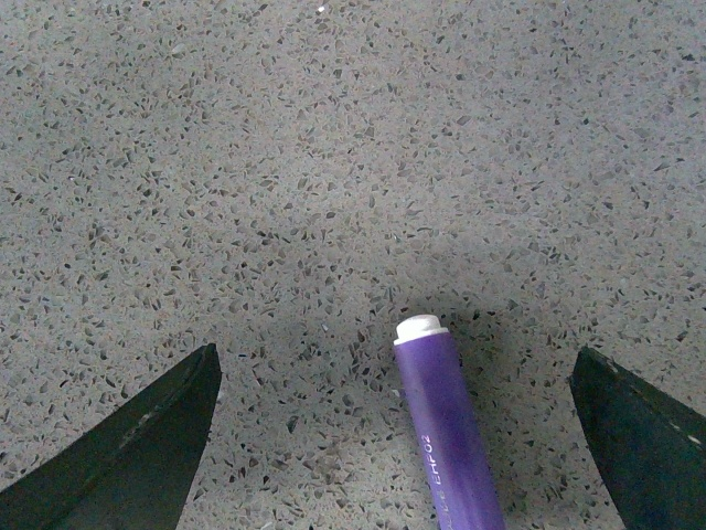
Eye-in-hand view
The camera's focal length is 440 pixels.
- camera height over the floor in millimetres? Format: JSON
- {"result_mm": 126}
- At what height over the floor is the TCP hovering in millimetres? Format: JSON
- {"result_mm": 22}
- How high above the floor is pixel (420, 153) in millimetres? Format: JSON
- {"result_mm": 0}
